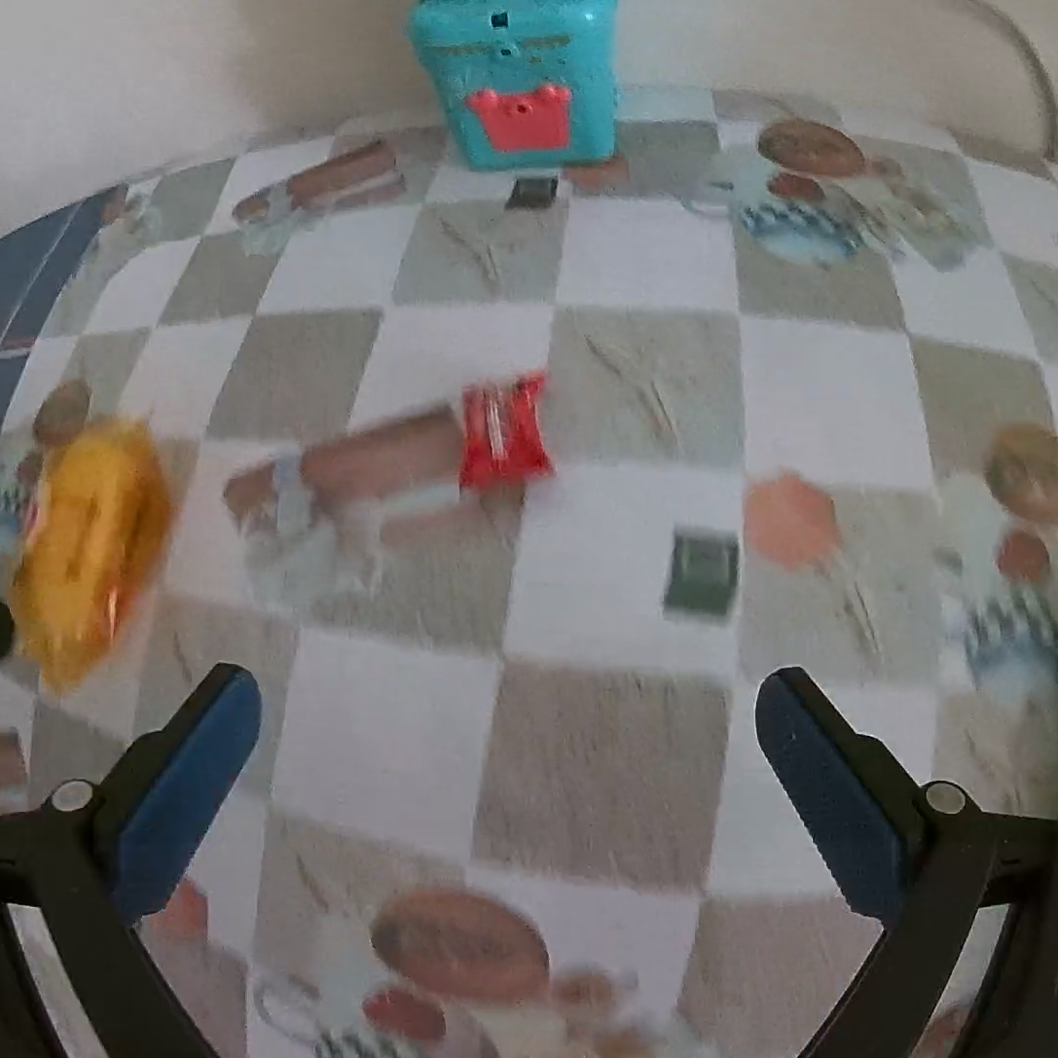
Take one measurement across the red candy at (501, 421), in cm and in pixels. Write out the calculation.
Actual span ≈ 3.0 cm
Endpoints: (499, 384), (506, 482)
Span in pixels = √((506 − 499)² + (482 − 384)²) = 98 px
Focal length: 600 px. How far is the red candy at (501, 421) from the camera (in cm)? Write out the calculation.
Distance from the camera = focal length × actual span ÷ span in pixels = 600 × 3.0 ÷ 98 = 18.4 cm
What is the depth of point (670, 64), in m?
0.236
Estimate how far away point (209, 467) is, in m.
0.212
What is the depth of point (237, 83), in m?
0.266
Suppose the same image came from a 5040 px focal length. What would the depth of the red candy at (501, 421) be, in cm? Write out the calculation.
Distance from the camera = focal length × actual span ÷ span in pixels = 5040 × 3.0 ÷ 98 = 154.3 cm
